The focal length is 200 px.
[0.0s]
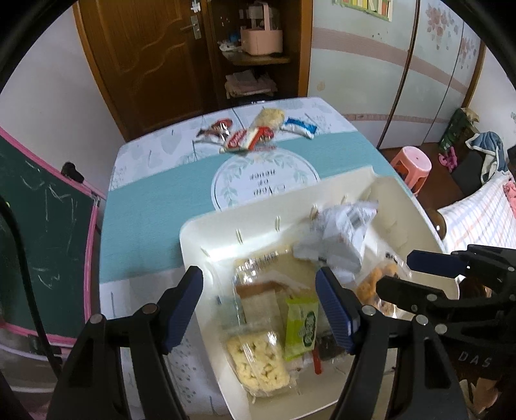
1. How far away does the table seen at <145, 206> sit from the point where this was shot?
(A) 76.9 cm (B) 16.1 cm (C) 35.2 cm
(C) 35.2 cm
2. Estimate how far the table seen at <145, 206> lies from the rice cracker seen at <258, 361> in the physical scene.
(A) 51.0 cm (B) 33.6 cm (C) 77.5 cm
(B) 33.6 cm
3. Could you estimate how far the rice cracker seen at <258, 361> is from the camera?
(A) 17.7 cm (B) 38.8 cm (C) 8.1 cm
(A) 17.7 cm
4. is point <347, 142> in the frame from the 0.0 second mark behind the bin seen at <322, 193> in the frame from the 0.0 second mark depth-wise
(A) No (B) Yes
(B) Yes
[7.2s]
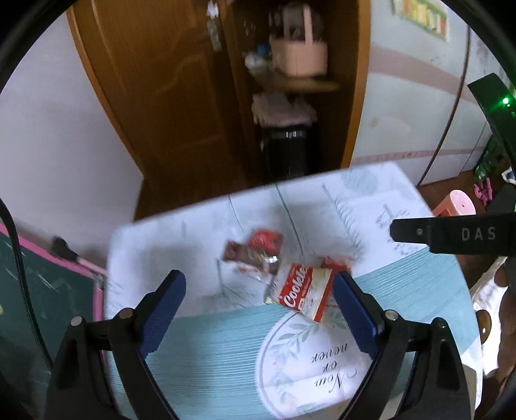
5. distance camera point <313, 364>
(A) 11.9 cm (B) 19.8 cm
(B) 19.8 cm
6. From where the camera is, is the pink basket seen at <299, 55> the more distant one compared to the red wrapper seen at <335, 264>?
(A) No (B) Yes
(B) Yes
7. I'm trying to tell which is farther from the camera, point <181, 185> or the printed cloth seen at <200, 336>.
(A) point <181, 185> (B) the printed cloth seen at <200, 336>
(A) point <181, 185>
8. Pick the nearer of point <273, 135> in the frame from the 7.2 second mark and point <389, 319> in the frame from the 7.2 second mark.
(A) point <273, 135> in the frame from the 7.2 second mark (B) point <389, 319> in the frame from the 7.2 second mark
(B) point <389, 319> in the frame from the 7.2 second mark
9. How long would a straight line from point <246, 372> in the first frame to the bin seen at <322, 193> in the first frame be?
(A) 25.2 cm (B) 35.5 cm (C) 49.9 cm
(A) 25.2 cm
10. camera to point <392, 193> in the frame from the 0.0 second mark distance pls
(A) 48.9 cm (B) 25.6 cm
(B) 25.6 cm
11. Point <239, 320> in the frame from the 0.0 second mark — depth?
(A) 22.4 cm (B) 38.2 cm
(A) 22.4 cm
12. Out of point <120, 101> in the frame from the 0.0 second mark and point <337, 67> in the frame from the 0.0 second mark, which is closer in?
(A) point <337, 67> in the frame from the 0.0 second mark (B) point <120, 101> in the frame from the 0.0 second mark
(A) point <337, 67> in the frame from the 0.0 second mark
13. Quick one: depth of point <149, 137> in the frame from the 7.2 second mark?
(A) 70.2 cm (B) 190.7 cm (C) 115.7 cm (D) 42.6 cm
(C) 115.7 cm
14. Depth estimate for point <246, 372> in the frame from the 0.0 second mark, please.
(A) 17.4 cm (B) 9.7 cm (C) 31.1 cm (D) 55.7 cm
(A) 17.4 cm
